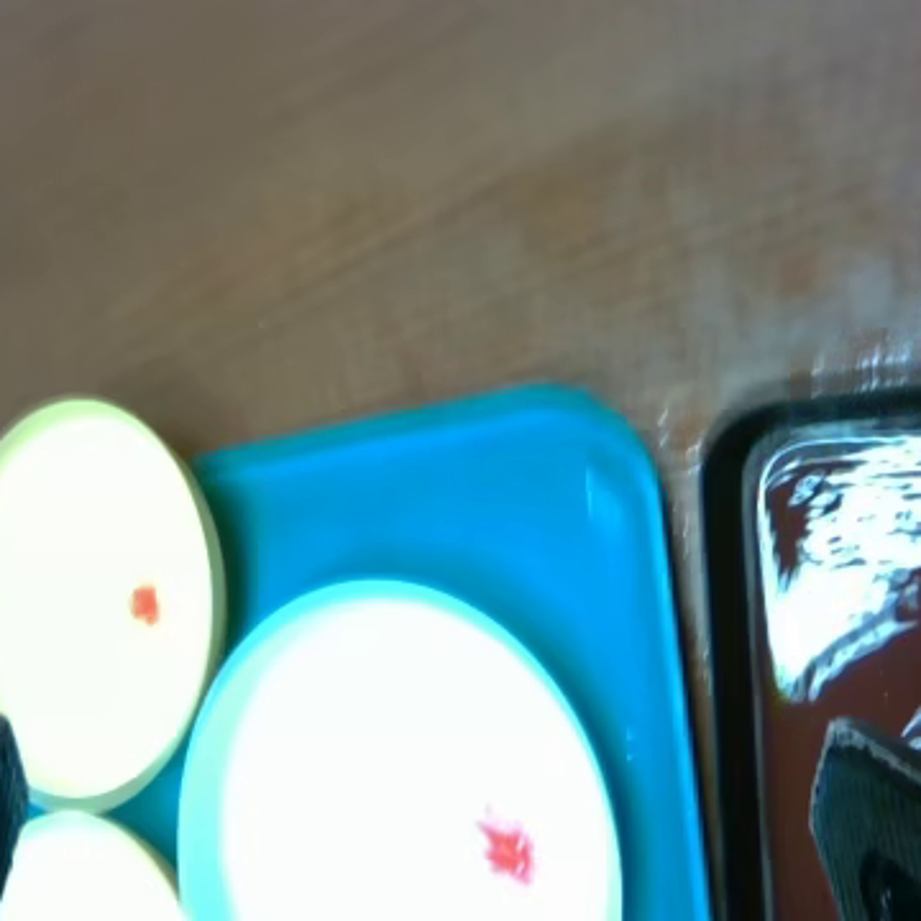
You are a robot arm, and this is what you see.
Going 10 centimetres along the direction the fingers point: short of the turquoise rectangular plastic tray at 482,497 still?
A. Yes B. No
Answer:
A
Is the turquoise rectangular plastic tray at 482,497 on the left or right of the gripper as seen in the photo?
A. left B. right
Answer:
B
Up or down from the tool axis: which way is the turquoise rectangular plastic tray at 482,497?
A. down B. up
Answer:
A
